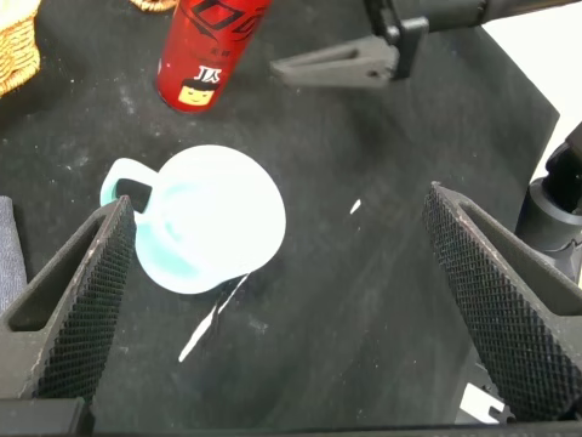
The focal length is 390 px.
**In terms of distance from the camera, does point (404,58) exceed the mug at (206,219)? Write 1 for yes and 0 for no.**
1

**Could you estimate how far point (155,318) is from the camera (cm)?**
It's roughly 26.8 centimetres from the lens.

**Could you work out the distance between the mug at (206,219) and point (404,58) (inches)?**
Approximately 6.5 inches.

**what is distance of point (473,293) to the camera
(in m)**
It's 0.104 metres away.

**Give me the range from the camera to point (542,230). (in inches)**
Around 21.8 inches.

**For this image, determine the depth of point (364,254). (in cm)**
Close to 38.9 centimetres.

